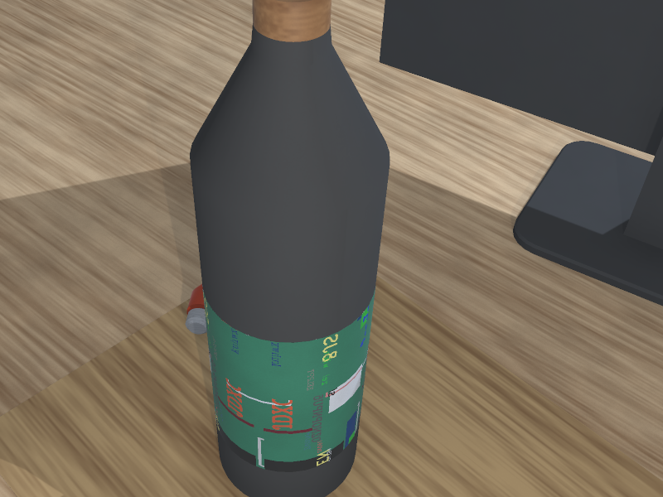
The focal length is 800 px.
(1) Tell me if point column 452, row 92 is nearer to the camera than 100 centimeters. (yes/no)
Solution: Yes.
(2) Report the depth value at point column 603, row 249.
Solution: 64.3 centimeters.
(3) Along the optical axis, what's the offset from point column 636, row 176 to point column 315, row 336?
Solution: -34.1 centimeters.
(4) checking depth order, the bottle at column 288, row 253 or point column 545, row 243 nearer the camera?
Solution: The bottle at column 288, row 253.
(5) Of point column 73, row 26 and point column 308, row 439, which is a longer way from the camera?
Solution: Point column 73, row 26.
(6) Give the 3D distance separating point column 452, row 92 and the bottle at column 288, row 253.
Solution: 53.3 centimeters.
